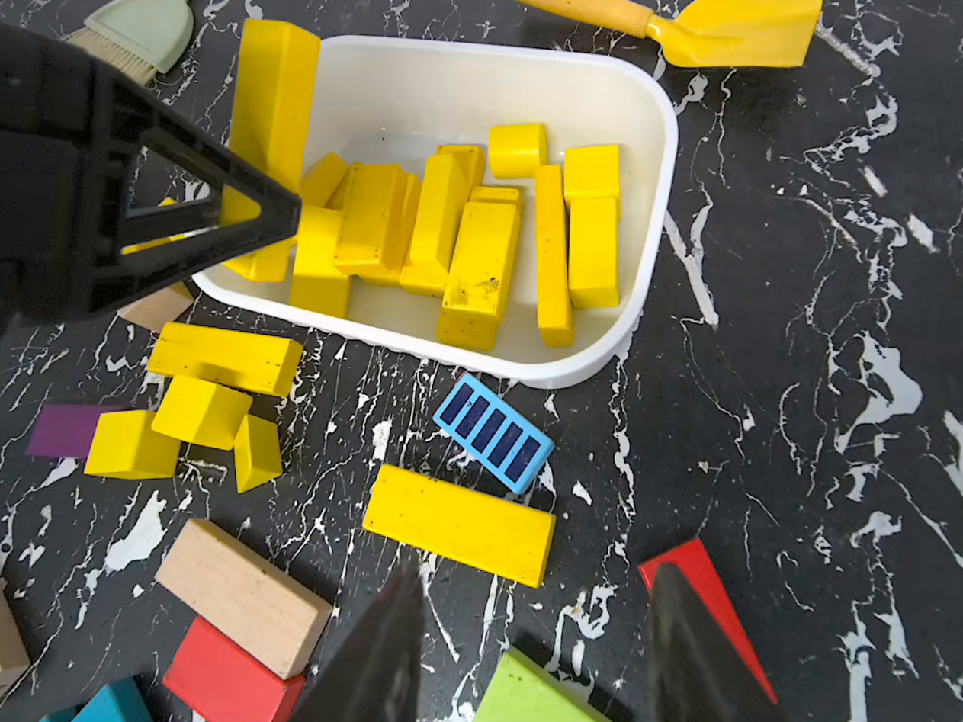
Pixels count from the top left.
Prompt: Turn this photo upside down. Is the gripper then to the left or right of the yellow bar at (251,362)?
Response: left

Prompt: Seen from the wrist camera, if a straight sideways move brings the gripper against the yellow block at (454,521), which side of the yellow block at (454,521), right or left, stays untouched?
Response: left

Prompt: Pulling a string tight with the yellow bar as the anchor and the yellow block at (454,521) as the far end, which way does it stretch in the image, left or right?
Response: right

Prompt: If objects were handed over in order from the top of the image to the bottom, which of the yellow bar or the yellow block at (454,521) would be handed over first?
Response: the yellow bar

